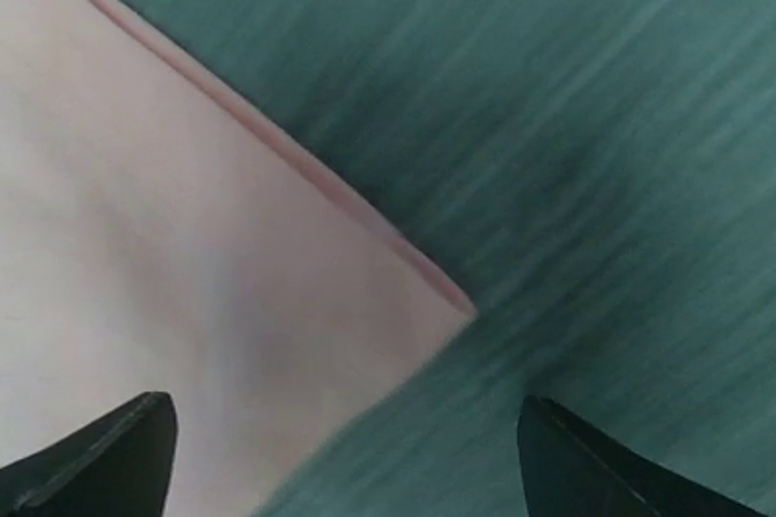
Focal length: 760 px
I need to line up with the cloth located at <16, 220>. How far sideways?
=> left: 0.075 m
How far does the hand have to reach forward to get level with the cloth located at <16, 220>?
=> approximately 0.046 m
